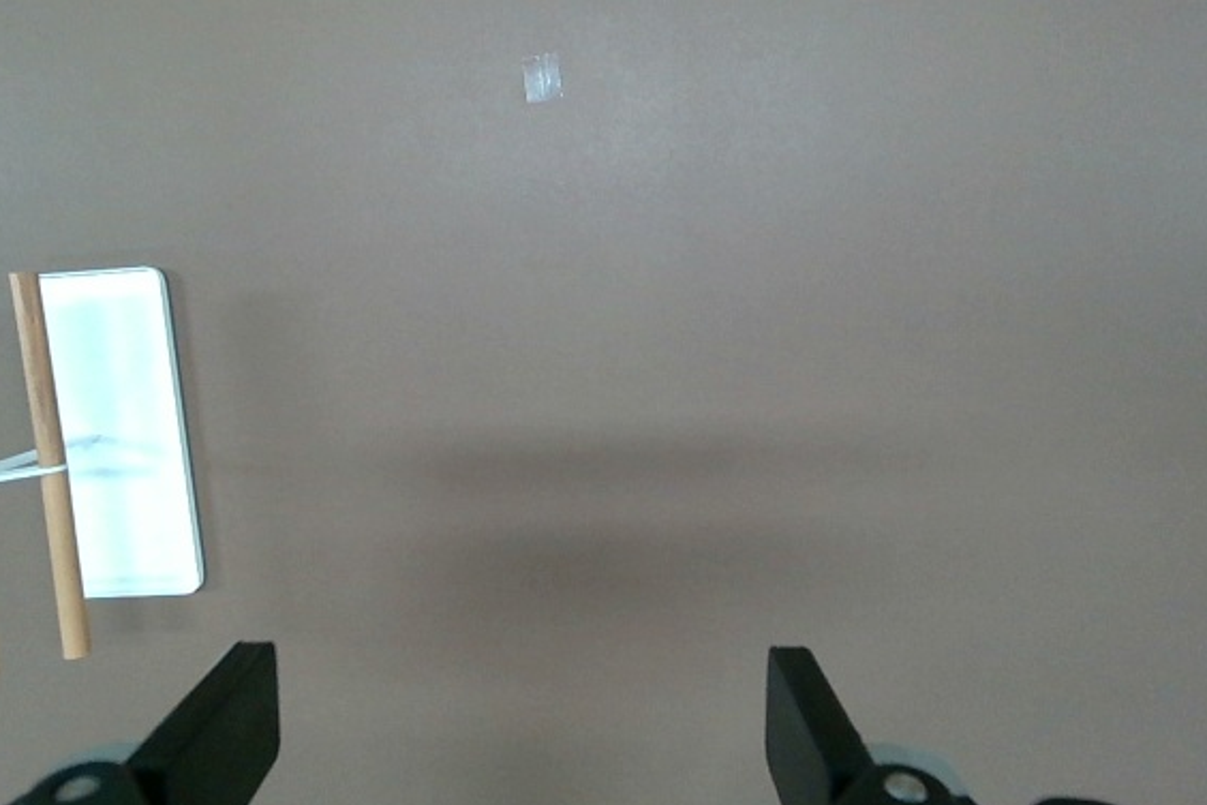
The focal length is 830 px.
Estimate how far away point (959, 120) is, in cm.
54.4
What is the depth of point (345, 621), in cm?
61.5
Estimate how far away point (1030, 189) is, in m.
0.546
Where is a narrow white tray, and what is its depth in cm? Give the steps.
Location: (112, 345)
Edge pixels: (101, 270), (148, 597)
Size in pixels = √((148 − 101)² + (597 − 270)²) = 330 px
Real size ≈ 24.4 cm
Distance from the camera = focal length × real size / size in pixels = 830 × 24.4 / 330 = 61.4 cm
